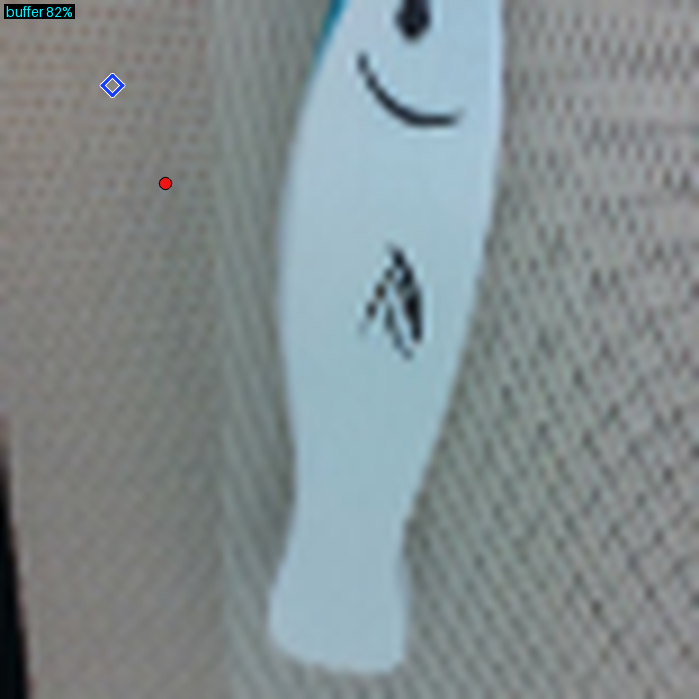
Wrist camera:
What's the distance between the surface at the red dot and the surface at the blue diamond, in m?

0.014 m

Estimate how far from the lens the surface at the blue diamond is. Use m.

0.165 m

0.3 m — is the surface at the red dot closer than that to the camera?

Yes

